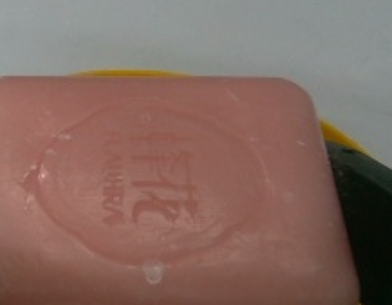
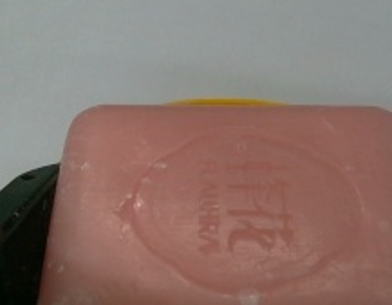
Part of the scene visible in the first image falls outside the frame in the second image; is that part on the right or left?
Right.

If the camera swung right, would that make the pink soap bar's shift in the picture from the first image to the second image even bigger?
No.

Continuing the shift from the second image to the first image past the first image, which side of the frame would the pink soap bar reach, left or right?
Left.

